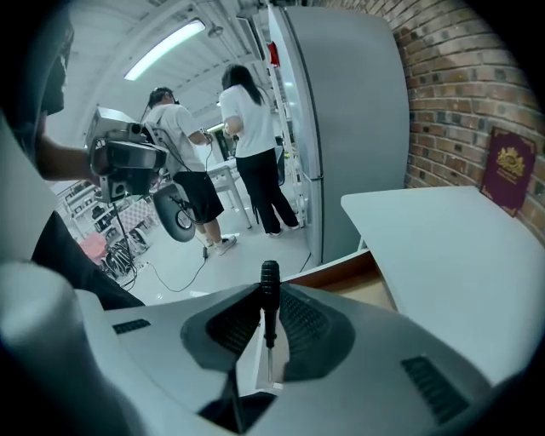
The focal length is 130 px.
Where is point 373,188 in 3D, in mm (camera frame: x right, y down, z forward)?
(515, -150, 539)

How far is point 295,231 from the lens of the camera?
1.315 m

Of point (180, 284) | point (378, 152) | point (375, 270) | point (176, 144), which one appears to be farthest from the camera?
point (180, 284)

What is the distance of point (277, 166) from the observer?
1.034 meters

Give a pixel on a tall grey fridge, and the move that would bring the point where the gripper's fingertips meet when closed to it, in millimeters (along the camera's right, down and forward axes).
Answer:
[358,111], offset (354, -480, 258)

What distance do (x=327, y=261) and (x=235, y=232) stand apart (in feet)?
3.542

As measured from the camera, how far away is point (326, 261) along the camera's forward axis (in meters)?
0.868

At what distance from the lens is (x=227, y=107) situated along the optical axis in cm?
63.2

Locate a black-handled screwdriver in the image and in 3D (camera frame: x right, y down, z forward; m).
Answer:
(270,285), at (0.000, 0.060, 0.107)

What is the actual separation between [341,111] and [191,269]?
1652 millimetres

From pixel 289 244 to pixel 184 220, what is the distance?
903 millimetres

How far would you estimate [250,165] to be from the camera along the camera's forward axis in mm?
919

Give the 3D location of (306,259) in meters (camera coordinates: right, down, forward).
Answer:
(0.293, 0.335, 1.015)

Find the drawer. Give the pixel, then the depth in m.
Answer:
(368, 285), 0.287 m

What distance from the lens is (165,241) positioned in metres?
1.761

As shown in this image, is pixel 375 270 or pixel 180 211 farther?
pixel 180 211

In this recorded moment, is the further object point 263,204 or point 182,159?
point 263,204

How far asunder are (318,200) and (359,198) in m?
0.377

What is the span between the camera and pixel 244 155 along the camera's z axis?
86.5 cm

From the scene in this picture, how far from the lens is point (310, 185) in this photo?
594 millimetres
